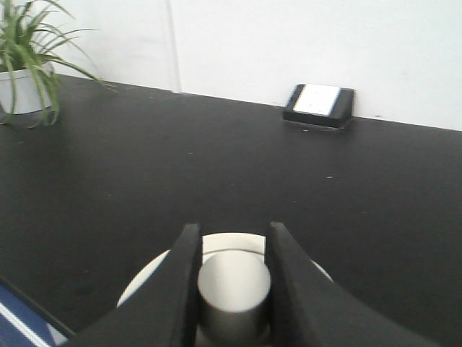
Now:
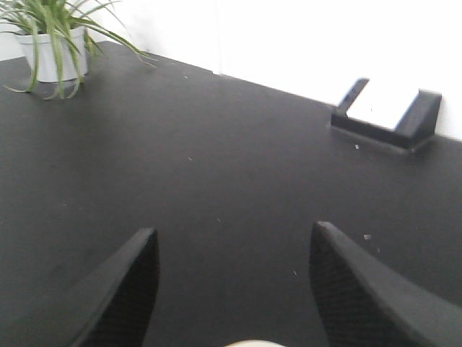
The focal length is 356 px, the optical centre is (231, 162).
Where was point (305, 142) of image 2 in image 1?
[268, 132]
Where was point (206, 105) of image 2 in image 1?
[180, 116]
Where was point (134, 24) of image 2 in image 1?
[87, 56]
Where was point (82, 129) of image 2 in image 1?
[85, 145]
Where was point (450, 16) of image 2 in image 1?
[352, 37]
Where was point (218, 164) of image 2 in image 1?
[212, 154]
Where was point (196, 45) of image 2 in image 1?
[155, 70]
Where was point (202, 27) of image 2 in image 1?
[160, 54]
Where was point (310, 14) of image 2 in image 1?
[254, 40]
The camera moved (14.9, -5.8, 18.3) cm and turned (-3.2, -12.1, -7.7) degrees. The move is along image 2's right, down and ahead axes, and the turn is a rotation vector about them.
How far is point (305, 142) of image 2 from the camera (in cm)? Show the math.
Same point in image 1: (268, 132)
Lens distortion: small
Without the rotation = (268, 132) rotated by (3.2, 12.1, 7.7) degrees = (353, 121)
Parallax in x = 353 - 305 = 48 px
Pixels from centre = 353 - 231 = 122 px
Depth = (focal length * move right - pixels from centre * move ahead) / parallax = (356 * 14.9 - 122 * 18.3) / 48 = (5304.4 - 2232.6) / 48 = 3071.8 / 48 = 64.0 cm
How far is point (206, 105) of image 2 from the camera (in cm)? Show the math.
Same point in image 1: (180, 116)
Lens distortion: small
Without the rotation = (180, 116) rotated by (3.2, 12.1, 7.7) degrees = (263, 95)
Parallax in x = 263 - 206 = 57 px
Pixels from centre = 263 - 231 = 32 px
Depth = (focal length * move right - pixels from centre * move ahead) / parallax = (356 * 14.9 - 32 * 18.3) / 57 = (5304.4 - 585.6) / 57 = 4718.8 / 57 = 82.8 cm
